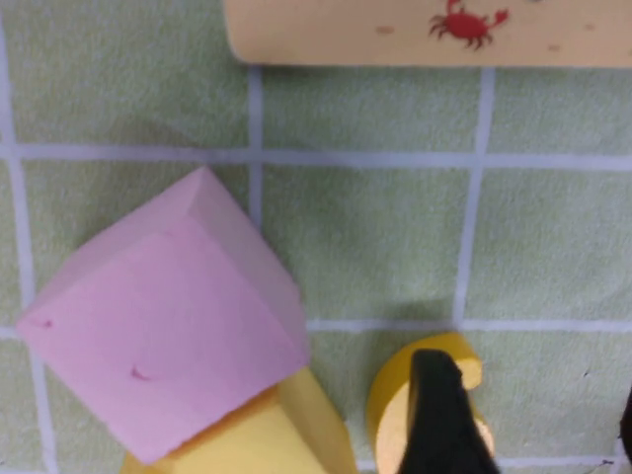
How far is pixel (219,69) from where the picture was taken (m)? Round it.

It's about 0.12 m away.

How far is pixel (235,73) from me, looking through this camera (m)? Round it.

Looks like 0.12 m.

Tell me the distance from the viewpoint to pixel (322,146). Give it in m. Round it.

I'd estimate 0.13 m.

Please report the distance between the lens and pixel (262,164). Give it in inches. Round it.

Somewhere near 5 in.

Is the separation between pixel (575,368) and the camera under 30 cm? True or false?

True.

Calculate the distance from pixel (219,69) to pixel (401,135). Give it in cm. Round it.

The distance is about 4 cm.

